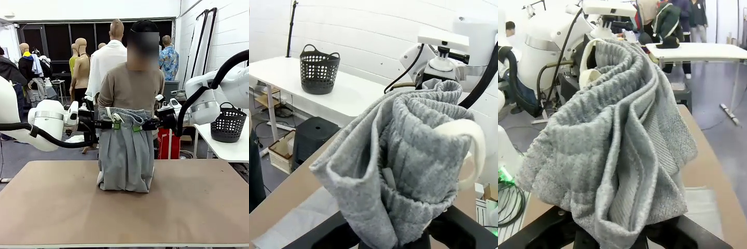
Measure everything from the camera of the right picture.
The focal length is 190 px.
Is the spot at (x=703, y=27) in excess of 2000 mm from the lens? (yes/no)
Yes.

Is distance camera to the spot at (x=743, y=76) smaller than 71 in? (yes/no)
No.

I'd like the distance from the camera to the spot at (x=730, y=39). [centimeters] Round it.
375 cm or so.

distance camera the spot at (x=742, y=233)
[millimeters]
That's 333 mm.

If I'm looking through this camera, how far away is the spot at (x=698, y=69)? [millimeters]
About 3504 mm.

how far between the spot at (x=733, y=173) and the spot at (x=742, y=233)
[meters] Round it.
roughly 1.31 m

